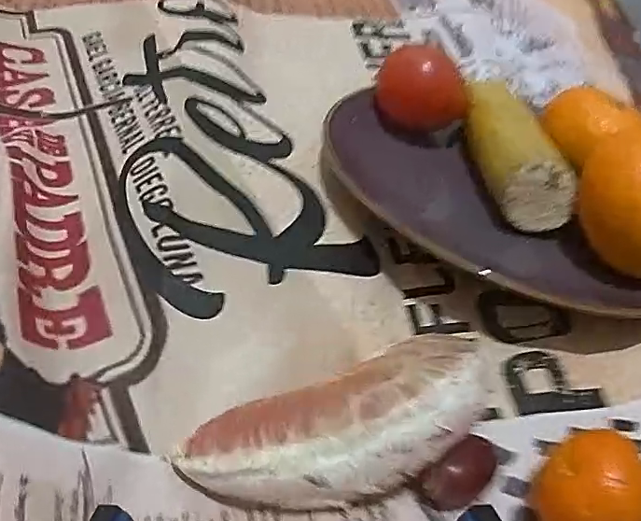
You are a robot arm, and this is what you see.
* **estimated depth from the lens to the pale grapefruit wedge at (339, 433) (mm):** 150
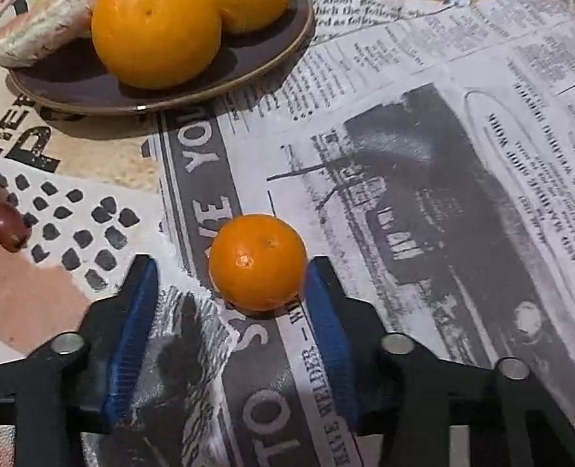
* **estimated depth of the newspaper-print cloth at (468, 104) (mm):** 184
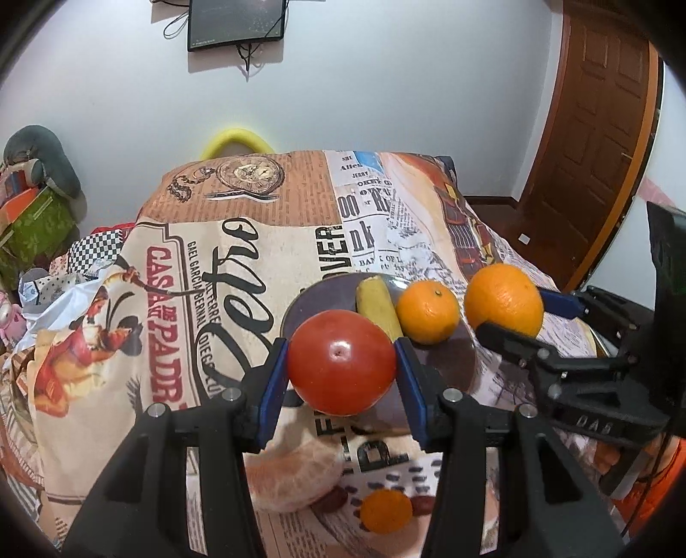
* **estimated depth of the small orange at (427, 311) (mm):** 237
